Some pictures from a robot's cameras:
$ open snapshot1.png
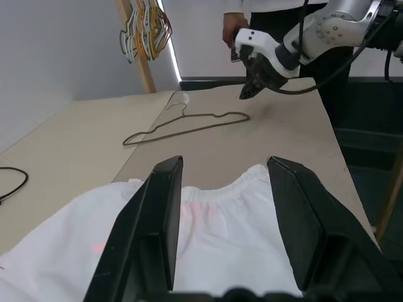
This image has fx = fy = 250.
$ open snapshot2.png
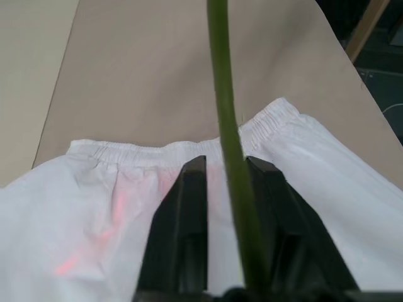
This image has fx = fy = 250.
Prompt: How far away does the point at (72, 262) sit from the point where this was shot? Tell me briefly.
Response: Roughly 0.217 metres.

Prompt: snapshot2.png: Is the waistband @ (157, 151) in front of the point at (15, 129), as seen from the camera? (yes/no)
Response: Yes

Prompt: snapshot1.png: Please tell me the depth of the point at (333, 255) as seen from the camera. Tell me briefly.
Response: I'd say 0.064 metres.

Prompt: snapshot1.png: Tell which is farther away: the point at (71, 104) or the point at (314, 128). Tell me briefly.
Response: The point at (71, 104) sits farther back.

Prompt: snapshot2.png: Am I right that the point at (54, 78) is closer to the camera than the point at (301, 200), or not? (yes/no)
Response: No

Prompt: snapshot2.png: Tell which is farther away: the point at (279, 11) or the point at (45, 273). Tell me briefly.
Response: Looks like the point at (279, 11).

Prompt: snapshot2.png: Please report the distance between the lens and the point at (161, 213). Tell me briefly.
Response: It's 0.069 metres away.

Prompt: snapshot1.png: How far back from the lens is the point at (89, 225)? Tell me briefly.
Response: Depth: 0.367 metres.

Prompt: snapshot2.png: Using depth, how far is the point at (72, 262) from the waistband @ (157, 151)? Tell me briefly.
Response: The distance is about 0.127 metres.

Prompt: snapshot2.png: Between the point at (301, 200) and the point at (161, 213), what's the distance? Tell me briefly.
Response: It comes to 0.040 metres.

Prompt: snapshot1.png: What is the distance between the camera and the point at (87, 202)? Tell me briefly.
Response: 0.396 metres, roughly.

